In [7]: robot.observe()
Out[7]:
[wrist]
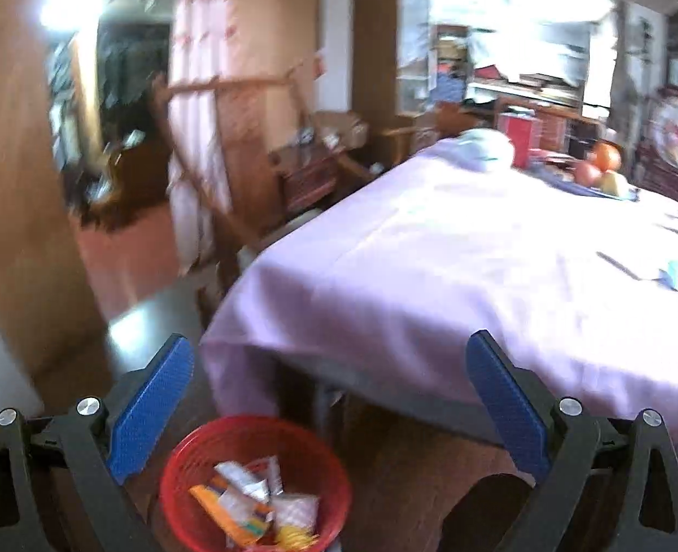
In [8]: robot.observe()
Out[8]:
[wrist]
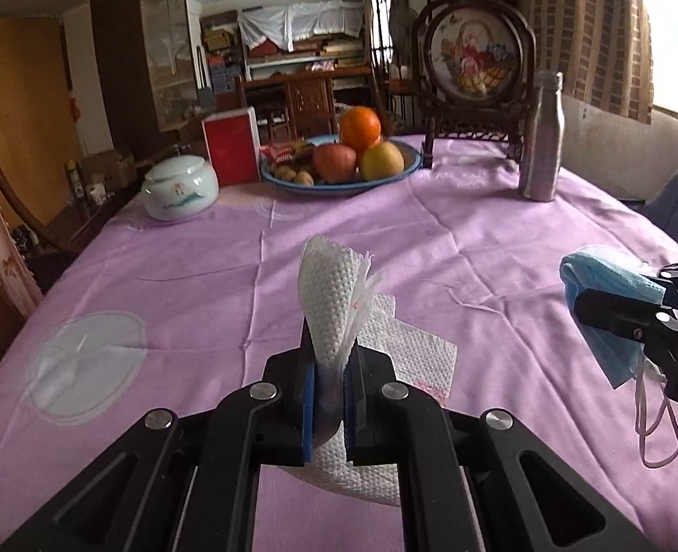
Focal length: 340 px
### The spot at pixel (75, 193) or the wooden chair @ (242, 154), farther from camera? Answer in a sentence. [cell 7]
The spot at pixel (75, 193), it's more distant.

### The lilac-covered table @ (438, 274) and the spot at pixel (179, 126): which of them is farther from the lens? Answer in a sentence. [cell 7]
The spot at pixel (179, 126), it's more distant.

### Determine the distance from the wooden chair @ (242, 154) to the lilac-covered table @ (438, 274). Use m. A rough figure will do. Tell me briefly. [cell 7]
Approximately 0.7m.

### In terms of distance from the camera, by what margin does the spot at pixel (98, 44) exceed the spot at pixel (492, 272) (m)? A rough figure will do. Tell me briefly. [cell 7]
1.7m more distance.

